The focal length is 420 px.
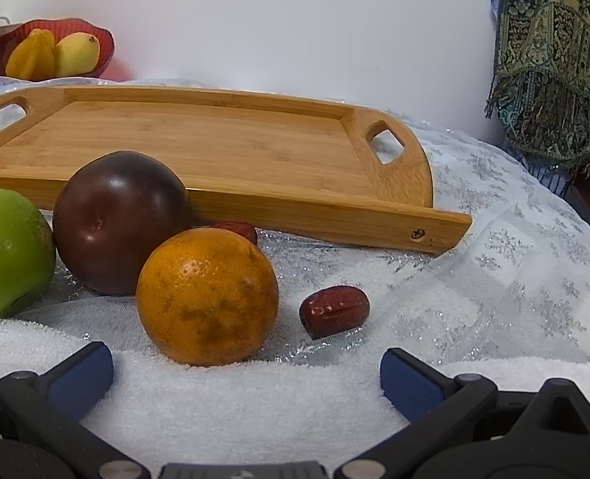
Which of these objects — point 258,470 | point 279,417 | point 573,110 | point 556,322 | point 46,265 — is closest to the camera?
point 258,470

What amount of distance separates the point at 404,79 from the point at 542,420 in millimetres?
765

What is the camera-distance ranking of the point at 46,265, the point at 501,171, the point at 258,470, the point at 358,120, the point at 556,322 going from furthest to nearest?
the point at 501,171 → the point at 358,120 → the point at 556,322 → the point at 46,265 → the point at 258,470

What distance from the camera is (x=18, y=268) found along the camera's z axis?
5.40 inches

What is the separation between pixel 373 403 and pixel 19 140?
1.103 feet

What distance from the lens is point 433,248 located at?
0.231m

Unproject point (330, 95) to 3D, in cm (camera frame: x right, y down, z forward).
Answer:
(7.1, -27.2, 75.3)

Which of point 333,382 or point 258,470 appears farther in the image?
point 333,382

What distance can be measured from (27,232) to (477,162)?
1.445 ft

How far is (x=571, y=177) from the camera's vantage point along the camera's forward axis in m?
0.618

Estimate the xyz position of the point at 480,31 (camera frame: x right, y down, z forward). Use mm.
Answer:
(371, -400, 679)

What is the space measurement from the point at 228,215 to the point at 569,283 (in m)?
0.235

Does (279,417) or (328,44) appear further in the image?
(328,44)

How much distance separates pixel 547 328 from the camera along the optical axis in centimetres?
20.2

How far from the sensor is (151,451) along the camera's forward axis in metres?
0.107

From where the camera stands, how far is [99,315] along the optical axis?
16.2cm

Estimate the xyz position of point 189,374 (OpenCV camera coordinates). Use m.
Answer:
(-0.037, 0.048, 0.138)

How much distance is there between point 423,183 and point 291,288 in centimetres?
11.0

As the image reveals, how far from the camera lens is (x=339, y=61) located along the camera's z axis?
2.363 feet

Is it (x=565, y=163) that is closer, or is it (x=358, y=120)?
(x=358, y=120)

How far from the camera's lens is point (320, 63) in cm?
72.3

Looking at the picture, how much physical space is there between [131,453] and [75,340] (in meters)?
0.060

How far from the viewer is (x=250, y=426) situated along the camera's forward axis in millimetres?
121
